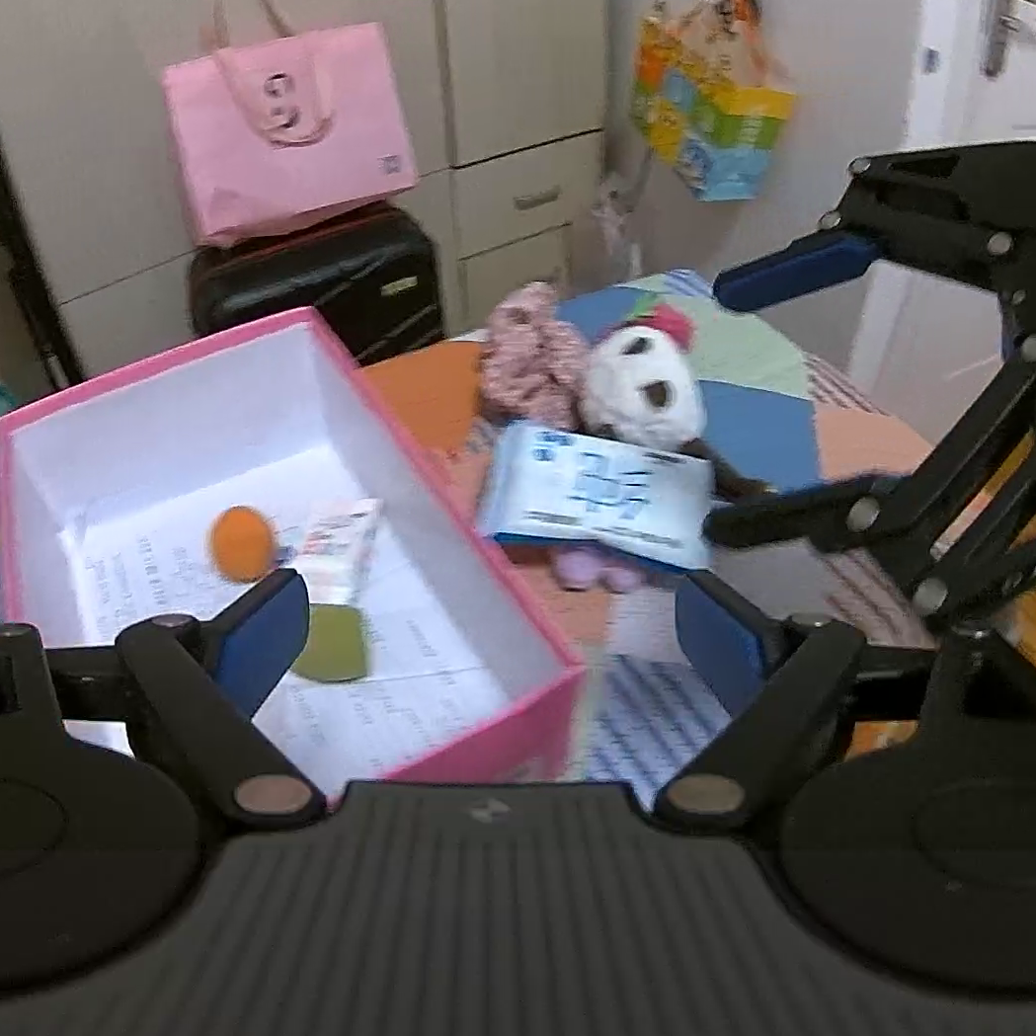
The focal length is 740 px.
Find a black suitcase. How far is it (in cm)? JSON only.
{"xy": [318, 284], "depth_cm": 96.9}
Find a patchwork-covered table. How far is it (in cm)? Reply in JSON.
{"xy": [821, 413], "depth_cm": 50.5}
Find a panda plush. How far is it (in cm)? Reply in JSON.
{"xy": [641, 388], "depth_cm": 43.9}
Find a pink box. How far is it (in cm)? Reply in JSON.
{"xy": [436, 495], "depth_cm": 32.5}
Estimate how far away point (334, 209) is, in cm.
99.3
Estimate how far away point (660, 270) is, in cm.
140.2
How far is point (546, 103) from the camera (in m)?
1.263
